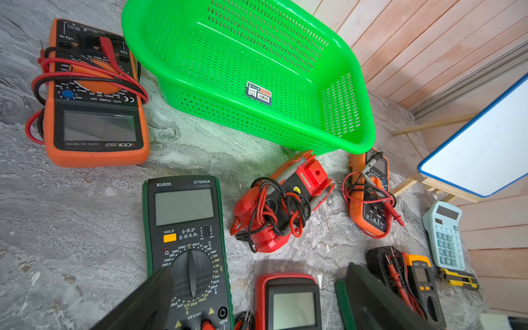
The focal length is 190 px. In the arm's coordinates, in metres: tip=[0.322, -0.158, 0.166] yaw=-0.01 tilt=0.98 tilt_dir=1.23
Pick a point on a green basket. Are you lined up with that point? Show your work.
Green basket: pixel (357, 71)
Spot straight below the gripper: (208, 267)
Error right in the picture ≈ 0.243 m
Error up in the picture ≈ 0.323 m
Picture right, in the arm's axes = (cos(yaw), sin(yaw)) = (cos(-0.01), sin(-0.01)) = (1.000, -0.010)
Picture up, in the arm's axes = (-sin(yaw), cos(yaw)) = (0.010, 1.000)
Move = error right * picture right + error up * picture up = 0.243 * (1.000, -0.010) + 0.323 * (0.010, 1.000) = (0.246, 0.321) m
Target = tip + move = (0.322, -0.158) + (0.246, 0.321) = (0.568, 0.163) m
Length of the move = sqrt(0.246^2 + 0.321^2) = 0.404 m
Lined up (within 0.02 m)? 0.404 >= 0.02, so no
